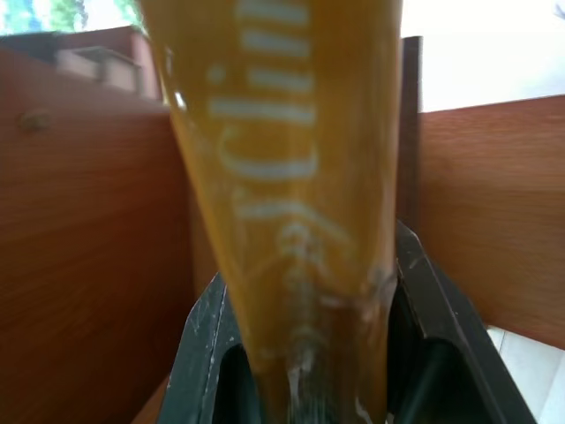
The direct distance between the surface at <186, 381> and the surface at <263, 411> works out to 1.5 centimeters.
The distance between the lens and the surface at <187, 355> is 6.4 centimeters.
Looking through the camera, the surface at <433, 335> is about 6.0 centimeters away.
